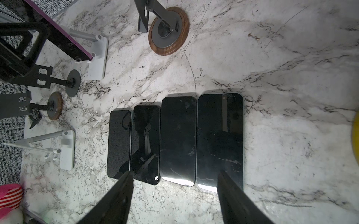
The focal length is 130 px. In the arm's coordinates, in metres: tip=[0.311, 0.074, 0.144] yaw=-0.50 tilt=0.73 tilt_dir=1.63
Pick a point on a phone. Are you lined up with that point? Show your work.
Phone: pixel (64, 38)
Going straight down, the gripper lands at: (205, 149)
Gap right in the image ≈ -0.268 m
Gap up in the image ≈ 0.208 m
Image right, in the arm's axes = (cos(yaw), sin(yaw)) = (cos(-0.50), sin(-0.50)) = (0.878, -0.479)
Image up, in the arm's axes = (-sin(yaw), cos(yaw)) = (0.479, 0.878)
Move = gap right * image right + gap up * image up = -0.268 * (0.878, -0.479) + 0.208 * (0.479, 0.878) = (-0.136, 0.311) m
New position = tip + move = (0.311, 0.074) + (-0.136, 0.311) = (0.175, 0.385) m
Distance to move = sqrt((-0.136)^2 + 0.311^2) = 0.339 m
Lined up (within 0.02 m)? 0.339 >= 0.02, so no
